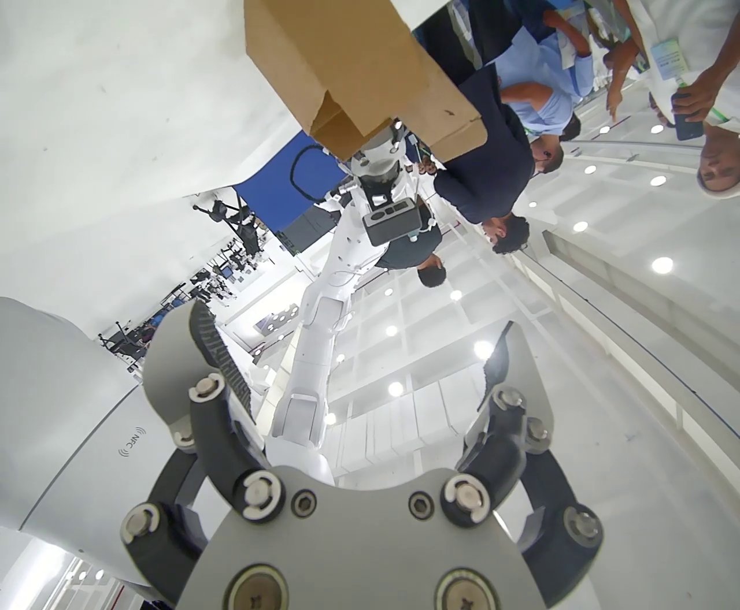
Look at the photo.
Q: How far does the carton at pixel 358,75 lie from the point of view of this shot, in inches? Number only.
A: 6.8
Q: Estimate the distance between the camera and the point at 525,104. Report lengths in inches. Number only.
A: 64.7
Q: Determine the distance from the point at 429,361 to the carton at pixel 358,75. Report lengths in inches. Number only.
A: 255.9
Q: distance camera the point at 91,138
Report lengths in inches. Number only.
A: 7.0
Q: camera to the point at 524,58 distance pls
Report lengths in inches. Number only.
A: 60.3
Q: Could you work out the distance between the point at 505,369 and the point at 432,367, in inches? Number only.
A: 261.1
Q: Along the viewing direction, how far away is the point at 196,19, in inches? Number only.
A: 6.1
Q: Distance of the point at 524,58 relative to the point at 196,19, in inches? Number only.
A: 86.8
